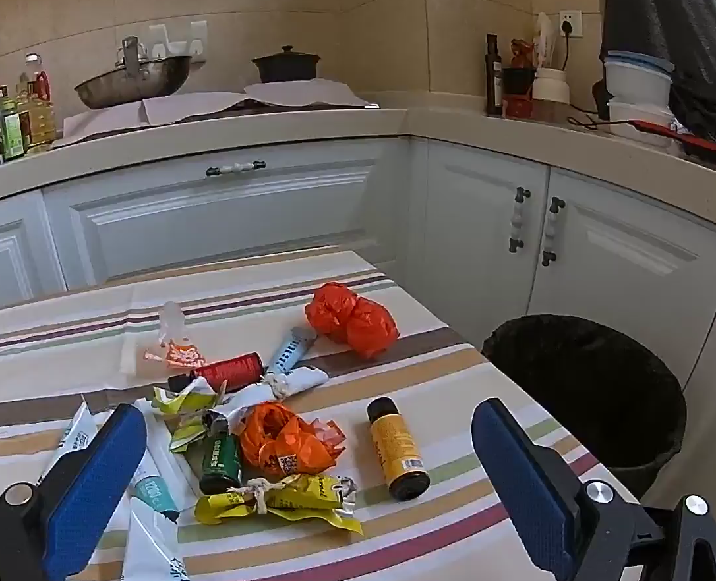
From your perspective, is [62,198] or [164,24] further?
[164,24]

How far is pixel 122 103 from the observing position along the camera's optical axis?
2.481 feet

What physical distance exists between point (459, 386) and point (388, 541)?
142mm

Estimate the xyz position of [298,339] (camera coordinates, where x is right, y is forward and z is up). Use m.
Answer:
(-0.050, 0.340, -0.042)

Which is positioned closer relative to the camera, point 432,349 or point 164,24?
point 432,349

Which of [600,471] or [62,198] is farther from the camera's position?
[62,198]

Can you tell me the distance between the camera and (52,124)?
2.512ft

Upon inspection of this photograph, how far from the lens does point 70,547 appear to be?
0.055m

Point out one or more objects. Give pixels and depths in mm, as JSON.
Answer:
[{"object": "red can", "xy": [232, 369], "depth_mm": 280}, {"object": "crumpled orange plastic bag", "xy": [283, 442], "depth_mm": 207}, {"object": "yellow cylindrical bottle", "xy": [395, 448], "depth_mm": 217}, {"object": "small green bottle", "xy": [220, 455], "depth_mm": 205}, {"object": "yellow foil wrapper", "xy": [283, 502], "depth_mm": 191}]

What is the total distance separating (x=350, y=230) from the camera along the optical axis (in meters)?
0.944

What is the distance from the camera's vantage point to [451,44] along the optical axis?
3.037 ft

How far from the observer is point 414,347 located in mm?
345

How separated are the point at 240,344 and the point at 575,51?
1.227 m

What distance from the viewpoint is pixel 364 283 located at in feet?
1.506

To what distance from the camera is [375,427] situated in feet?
0.782

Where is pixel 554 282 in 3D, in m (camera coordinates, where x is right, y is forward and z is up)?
(0.345, 0.647, 0.015)

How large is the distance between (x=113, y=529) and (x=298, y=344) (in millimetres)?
206

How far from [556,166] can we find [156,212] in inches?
28.64
